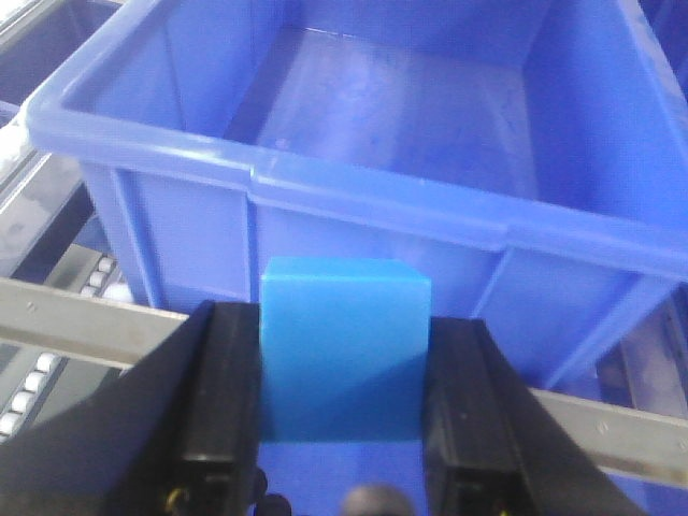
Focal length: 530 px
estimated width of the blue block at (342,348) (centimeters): 3
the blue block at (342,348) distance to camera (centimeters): 11
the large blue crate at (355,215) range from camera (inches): 10
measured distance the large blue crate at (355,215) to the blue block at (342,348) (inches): 6
